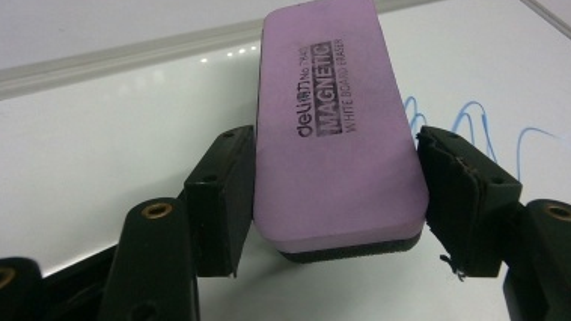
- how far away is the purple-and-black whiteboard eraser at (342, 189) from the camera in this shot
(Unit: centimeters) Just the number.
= 8.3
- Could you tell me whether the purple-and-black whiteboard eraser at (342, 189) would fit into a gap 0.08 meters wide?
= Yes.
